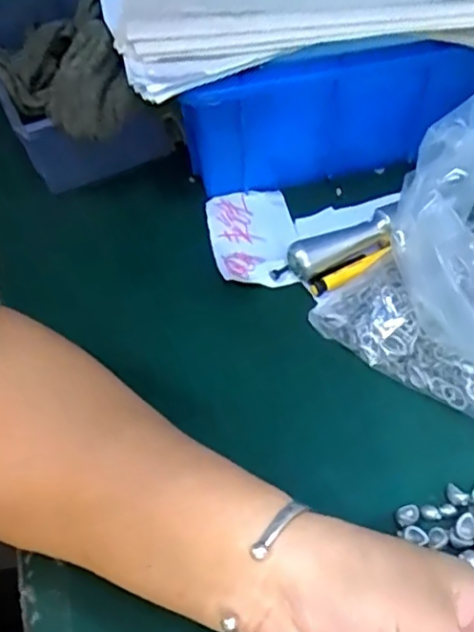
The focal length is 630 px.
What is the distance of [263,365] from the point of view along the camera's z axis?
14.00 inches

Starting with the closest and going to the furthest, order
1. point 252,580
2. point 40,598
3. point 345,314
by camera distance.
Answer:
point 252,580 → point 40,598 → point 345,314

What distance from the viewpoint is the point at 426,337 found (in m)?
0.33

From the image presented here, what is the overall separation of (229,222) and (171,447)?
0.18 metres

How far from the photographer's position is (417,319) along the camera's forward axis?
0.33m

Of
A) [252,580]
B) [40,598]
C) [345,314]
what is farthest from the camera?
[345,314]

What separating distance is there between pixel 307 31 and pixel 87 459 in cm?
23.6

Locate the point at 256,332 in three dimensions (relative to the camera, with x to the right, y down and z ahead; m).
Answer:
(0.012, 0.011, 0.365)

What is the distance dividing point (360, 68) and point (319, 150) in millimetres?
63

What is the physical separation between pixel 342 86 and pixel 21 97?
0.19 metres

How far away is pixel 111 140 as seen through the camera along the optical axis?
397mm

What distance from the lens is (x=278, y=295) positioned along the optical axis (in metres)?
0.38

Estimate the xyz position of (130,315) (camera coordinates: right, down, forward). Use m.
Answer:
(-0.060, 0.002, 0.371)

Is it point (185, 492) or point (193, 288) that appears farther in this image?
point (193, 288)

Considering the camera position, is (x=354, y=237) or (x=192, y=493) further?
(x=354, y=237)

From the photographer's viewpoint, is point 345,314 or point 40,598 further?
point 345,314

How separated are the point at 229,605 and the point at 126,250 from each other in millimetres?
234

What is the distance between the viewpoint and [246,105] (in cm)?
35.9

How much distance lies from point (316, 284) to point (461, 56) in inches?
5.95

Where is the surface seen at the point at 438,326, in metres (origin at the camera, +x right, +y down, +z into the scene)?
(0.107, 0.006, 0.330)

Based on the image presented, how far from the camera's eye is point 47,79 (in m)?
0.41

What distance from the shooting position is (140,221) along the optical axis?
0.41m

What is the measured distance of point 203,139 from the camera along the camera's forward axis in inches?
15.06
